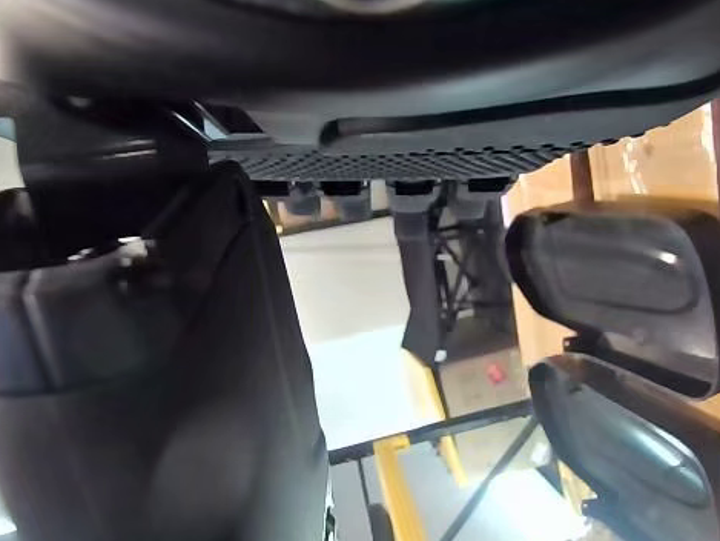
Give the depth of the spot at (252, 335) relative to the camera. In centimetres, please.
6.5

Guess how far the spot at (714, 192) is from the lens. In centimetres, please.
32.1

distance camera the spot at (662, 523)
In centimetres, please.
43.5

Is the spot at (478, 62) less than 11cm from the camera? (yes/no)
Yes.

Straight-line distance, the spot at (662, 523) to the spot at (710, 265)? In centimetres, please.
25.5

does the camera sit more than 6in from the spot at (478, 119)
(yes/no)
No.

